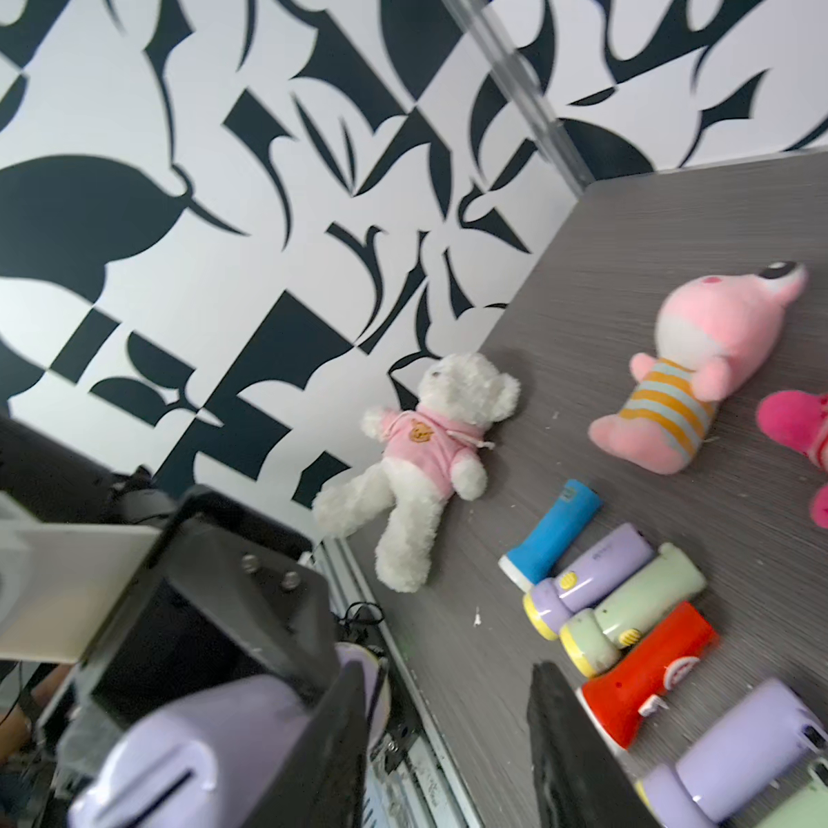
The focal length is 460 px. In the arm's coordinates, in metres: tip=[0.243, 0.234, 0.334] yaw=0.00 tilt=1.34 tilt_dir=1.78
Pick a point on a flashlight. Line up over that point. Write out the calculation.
Flashlight: at (200, 760)
Spot straight below the gripper: right of the image
Error right in the image: about -0.057 m
Error up in the image: about -0.009 m
Image right, in the arm's axes = (cos(yaw), sin(yaw)) = (cos(0.00), sin(0.00)) = (1.000, 0.000)
Image up, in the arm's axes = (-sin(yaw), cos(yaw)) = (0.000, 1.000)
Move = error right * image right + error up * image up = -0.057 * (1.000, 0.000) + (-0.009) * (0.000, 1.000) = (-0.057, -0.009) m
New position = tip + move = (0.243, 0.234) + (-0.057, -0.009) = (0.186, 0.225) m
Distance to move = sqrt((-0.057)^2 + (-0.009)^2) = 0.058 m
Lined up before the move (within 0.02 m)? 0.058 >= 0.02, so no
